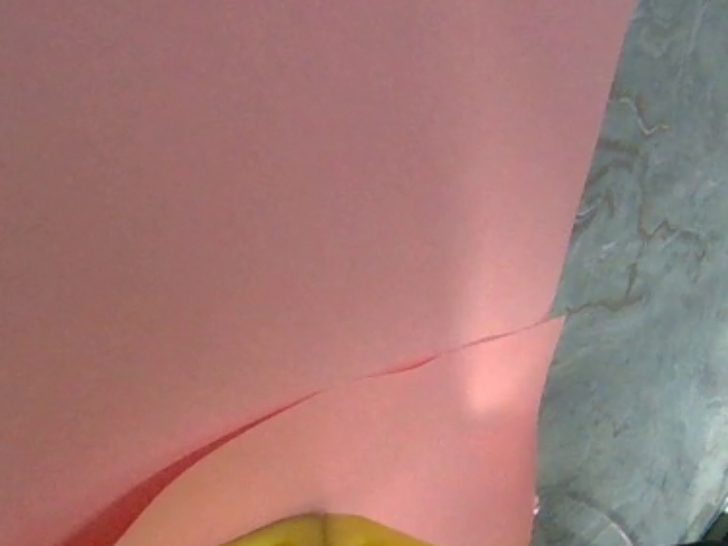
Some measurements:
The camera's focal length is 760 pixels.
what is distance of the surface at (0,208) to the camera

About 49 millimetres

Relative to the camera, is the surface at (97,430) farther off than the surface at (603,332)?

No

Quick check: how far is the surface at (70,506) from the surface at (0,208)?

About 27 millimetres

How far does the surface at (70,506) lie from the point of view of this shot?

About 62 millimetres

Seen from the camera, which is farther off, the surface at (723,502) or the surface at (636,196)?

The surface at (723,502)

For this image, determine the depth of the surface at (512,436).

About 135 millimetres

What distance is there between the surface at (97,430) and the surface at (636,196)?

About 115 millimetres

